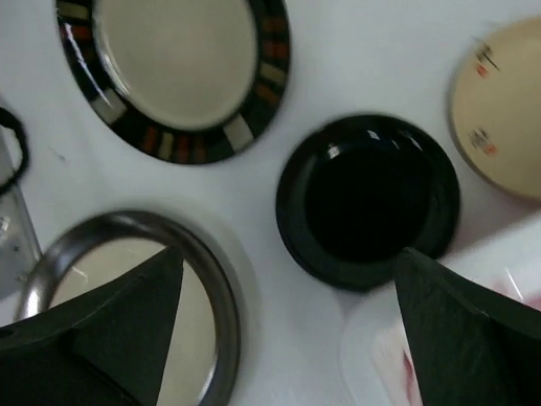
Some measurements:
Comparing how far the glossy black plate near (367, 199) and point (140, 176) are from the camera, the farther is point (140, 176).
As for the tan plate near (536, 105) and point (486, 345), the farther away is the tan plate near (536, 105).
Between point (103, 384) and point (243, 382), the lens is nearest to point (103, 384).
